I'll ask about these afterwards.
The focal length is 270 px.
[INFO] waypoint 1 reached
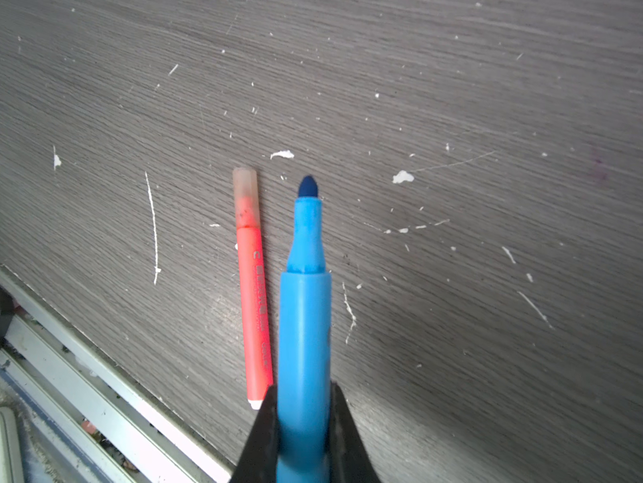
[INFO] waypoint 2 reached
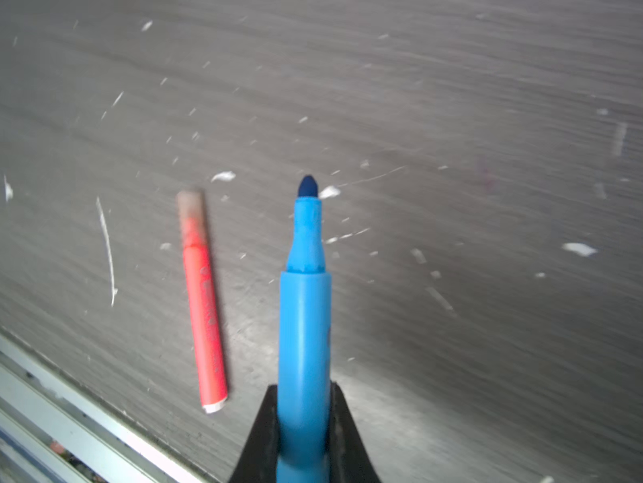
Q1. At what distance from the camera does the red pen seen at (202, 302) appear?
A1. 6.6 in

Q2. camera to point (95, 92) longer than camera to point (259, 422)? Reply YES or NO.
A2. YES

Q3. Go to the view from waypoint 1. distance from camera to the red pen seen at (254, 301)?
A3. 6.1 in

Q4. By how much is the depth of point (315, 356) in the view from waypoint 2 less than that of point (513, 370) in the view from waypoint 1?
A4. 2.7 in

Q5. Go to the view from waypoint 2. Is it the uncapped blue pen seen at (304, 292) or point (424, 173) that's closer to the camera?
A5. the uncapped blue pen seen at (304, 292)

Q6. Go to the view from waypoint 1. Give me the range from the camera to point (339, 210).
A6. 6.4 in

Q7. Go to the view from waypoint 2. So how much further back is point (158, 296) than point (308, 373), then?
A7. 4.7 in

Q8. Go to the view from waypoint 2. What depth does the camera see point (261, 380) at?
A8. 6.7 in

